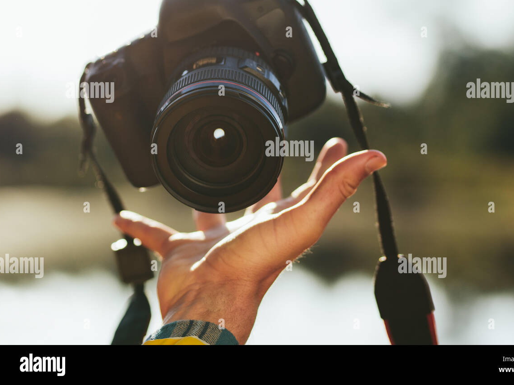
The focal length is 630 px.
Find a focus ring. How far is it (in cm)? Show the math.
Location: (225, 76)
Opposite edges: (176, 81), (277, 97)
Size in the image = sqrt((277 - 176)^2 + (97 - 81)^2) = 102 px
Actual size: about 6.6 cm
Depth = focal length * actual size / size in the image = 630 * 6.6 / 102 = 40.8 cm
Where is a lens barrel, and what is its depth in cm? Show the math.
Location: (220, 130)
Opposite edges: (206, 211), (233, 48)
Size in the image = sqrt((233 - 206)^2 + (211 - 48)^2) = 165 px
Actual size: about 10.8 cm
Depth = focal length * actual size / size in the image = 630 * 10.8 / 165 = 41.2 cm
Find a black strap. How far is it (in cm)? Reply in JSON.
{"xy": [389, 282], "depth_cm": 43.0}
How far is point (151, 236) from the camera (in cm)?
49.9
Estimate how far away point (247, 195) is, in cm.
40.7
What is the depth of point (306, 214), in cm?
36.8
